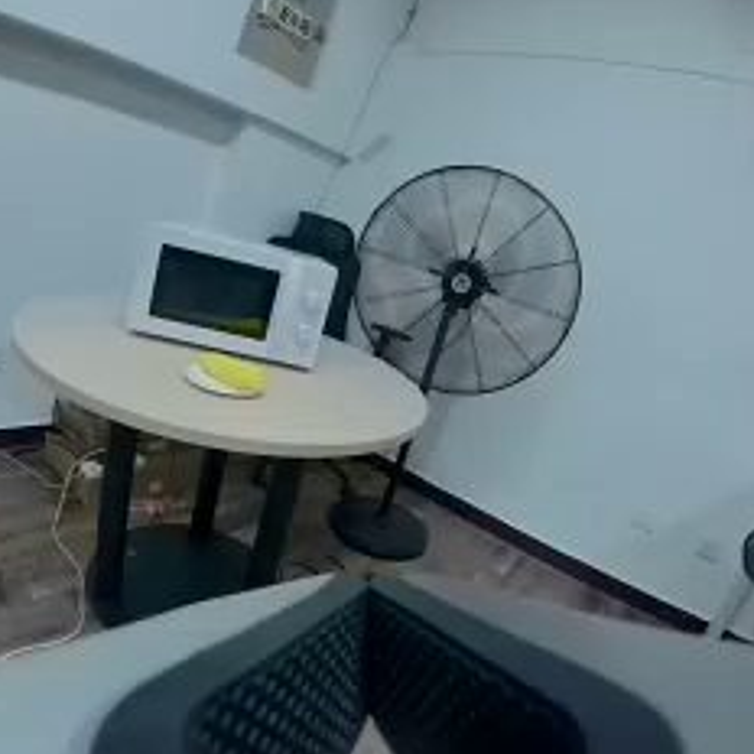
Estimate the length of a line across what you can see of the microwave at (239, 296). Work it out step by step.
Physical span ≈ 42.2 cm
Opposite edges: (138, 274), (322, 315)
Span in the image = √((322 − 138)² + (315 − 274)²) = 189 px
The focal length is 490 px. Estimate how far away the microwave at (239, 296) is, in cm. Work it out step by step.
Distance = focal length × physical span ÷ span in the image = 490 × 42.2 ÷ 189 = 109.4 cm
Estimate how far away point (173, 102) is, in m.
1.756
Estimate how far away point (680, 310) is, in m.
1.659
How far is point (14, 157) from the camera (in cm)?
137.8
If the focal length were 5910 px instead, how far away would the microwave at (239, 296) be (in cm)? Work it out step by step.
Distance = focal length × physical span ÷ span in the image = 5910 × 42.2 ÷ 189 = 1319.6 cm
